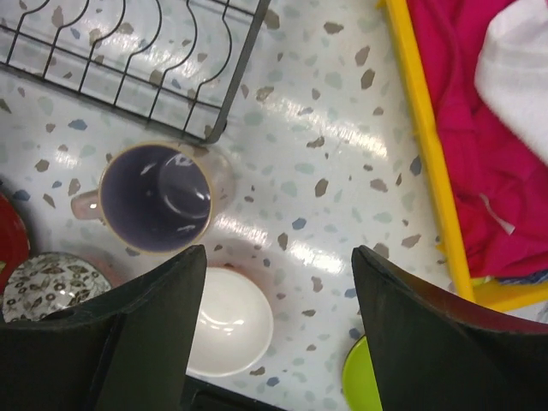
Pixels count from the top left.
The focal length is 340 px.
end effector tip to the lavender mug distance: 23 cm
fingertip plane to the black-white patterned bowl near column 52, row 282: 9 cm
the black-white patterned bowl near column 52, row 282 lateral side vs the fingertips: left
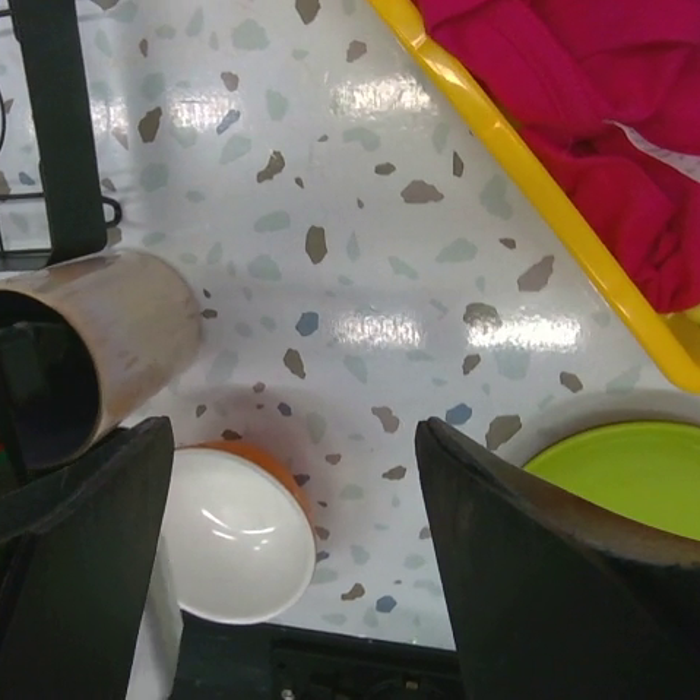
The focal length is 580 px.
end effector tip to the white bowl near column 237, row 532 distance: 26 cm
fingertip plane to the green bowl near column 672, row 477: 6 cm
the green bowl near column 672, row 477 lateral side vs the fingertips: right
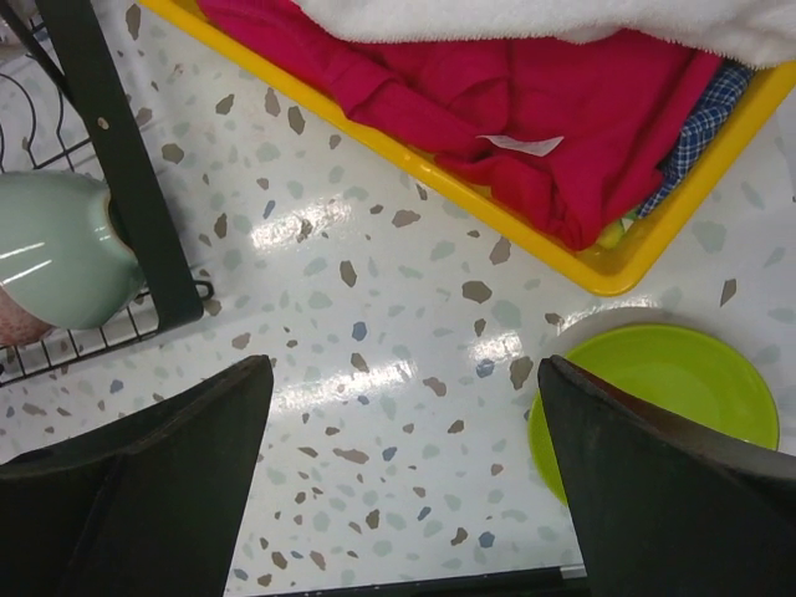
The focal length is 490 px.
end effector tip to the white cloth near column 753, row 31 distance: 22 cm
fingertip plane to the pink cloth near column 620, row 93: 16 cm
the yellow tray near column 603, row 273 lateral side vs the fingertips: right
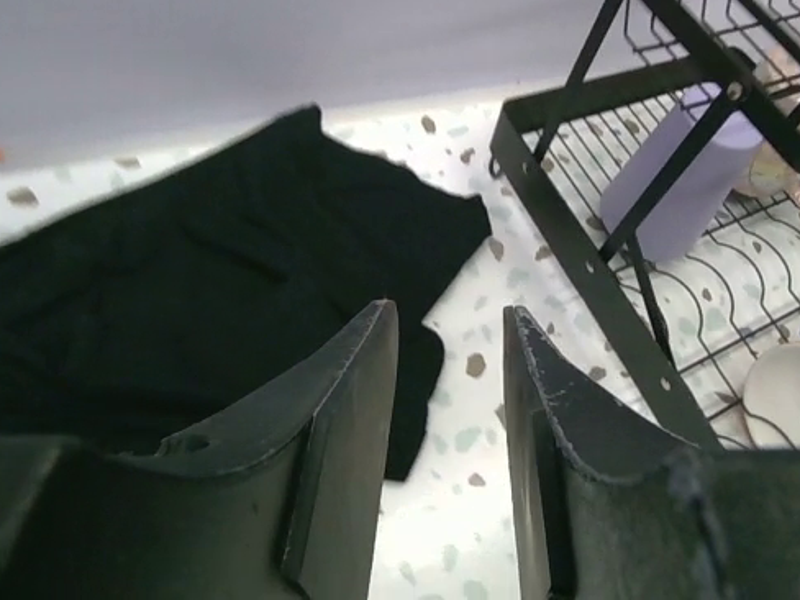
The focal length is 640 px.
end effector tip to the black cloth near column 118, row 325 distance: 34 cm
